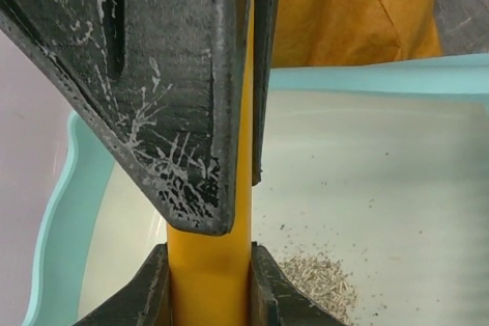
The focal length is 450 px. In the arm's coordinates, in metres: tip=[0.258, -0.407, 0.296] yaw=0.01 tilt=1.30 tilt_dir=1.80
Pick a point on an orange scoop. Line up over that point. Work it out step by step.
Orange scoop: at (210, 306)
Spot straight below the gripper: (428, 313)
Error right in the image ≈ 0.015 m, ignoring height (the point only appears left of the landing spot because of the viewpoint)
Error up in the image ≈ -0.020 m
Image right, in the arm's axes = (cos(yaw), sin(yaw)) = (cos(0.01), sin(0.01)) = (1.000, 0.010)
Image up, in the arm's axes = (-sin(yaw), cos(yaw)) = (-0.010, 1.000)
Move = error right × image right + error up × image up = 0.015 × (1.000, 0.010) + (-0.020) × (-0.010, 1.000) = (0.015, -0.020) m
Goal = tip + move = (0.258, -0.407) + (0.015, -0.020) = (0.273, -0.427) m
Length of the move = √(0.015² + (-0.020)²) = 0.025 m
Lined up to begin with (within 0.02 m)? 0.025 ≥ 0.02, so no
